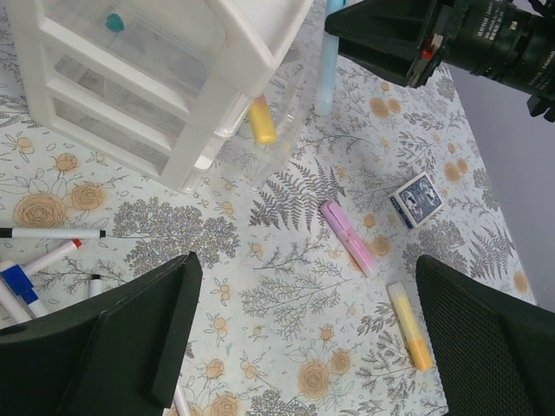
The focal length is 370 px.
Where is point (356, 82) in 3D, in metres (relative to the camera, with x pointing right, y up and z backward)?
(0.133, 0.209, -0.614)

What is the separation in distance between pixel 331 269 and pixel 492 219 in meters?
0.39

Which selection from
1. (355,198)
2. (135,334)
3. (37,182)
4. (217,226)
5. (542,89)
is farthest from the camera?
(355,198)

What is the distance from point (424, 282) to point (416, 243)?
0.46 m

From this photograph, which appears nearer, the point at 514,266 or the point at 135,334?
the point at 135,334

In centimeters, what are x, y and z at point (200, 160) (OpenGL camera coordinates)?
(-7.2, 4.5, -36.2)

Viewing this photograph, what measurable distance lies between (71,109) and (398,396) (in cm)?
49.0

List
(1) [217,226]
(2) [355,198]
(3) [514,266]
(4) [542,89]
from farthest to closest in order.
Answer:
1. (3) [514,266]
2. (2) [355,198]
3. (1) [217,226]
4. (4) [542,89]

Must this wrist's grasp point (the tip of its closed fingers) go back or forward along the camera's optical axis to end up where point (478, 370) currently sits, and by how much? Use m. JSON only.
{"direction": "back", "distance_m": 0.060}

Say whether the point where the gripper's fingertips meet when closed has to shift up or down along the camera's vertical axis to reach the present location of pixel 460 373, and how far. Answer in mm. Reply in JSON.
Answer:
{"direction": "down", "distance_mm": 26}

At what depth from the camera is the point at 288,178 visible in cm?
49.2

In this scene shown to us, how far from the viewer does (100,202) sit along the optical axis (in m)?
0.39

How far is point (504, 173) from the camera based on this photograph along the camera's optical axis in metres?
0.74

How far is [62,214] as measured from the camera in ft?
1.21

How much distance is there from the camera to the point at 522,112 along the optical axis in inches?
27.46

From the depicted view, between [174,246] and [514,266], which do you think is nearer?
[174,246]

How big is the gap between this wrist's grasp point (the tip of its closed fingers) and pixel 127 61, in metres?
0.22

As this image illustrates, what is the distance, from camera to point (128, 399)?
94mm

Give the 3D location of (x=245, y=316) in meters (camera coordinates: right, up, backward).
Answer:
(-0.033, -0.119, -0.411)

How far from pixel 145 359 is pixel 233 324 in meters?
0.31

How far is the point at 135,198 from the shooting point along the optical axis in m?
0.40

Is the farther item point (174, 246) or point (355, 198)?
point (355, 198)

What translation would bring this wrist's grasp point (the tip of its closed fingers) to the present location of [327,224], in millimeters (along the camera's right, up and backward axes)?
(56, -1, -348)

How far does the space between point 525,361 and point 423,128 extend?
64.9 centimetres

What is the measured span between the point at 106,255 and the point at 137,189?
75 mm

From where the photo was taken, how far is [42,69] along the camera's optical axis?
307 millimetres

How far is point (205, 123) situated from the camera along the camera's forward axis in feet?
0.98
